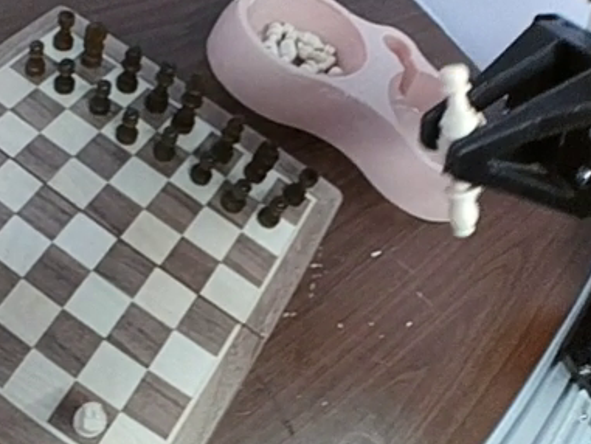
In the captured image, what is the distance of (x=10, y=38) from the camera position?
0.35 metres

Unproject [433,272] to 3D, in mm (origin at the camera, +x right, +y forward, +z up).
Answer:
(122, 450, -44)

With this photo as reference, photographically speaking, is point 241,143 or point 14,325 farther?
point 241,143

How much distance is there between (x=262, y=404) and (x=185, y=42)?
1.058 ft

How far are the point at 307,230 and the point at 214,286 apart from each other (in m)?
0.09

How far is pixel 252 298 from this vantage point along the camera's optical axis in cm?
33.5

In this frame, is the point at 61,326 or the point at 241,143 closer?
the point at 61,326

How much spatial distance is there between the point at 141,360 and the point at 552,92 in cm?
25.1

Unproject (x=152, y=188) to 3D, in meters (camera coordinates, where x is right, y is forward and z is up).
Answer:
(-0.096, 0.342, 0.023)

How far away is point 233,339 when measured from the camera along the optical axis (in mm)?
315

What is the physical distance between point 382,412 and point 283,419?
80 millimetres

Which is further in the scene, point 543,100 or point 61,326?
point 61,326

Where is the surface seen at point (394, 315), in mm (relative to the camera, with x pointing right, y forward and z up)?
(80, 409, -75)

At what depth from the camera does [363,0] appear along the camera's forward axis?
0.63 meters

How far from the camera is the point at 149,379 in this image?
0.28 meters

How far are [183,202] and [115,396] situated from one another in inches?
5.42

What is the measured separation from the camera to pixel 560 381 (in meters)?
0.46

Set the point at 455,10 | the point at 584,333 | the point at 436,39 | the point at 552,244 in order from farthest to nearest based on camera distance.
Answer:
the point at 455,10
the point at 436,39
the point at 552,244
the point at 584,333

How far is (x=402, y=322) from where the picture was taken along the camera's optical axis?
0.41 metres

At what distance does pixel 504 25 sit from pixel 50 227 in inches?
25.69

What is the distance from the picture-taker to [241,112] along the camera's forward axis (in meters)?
0.44

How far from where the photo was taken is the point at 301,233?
0.38 m

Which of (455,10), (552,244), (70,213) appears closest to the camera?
(70,213)
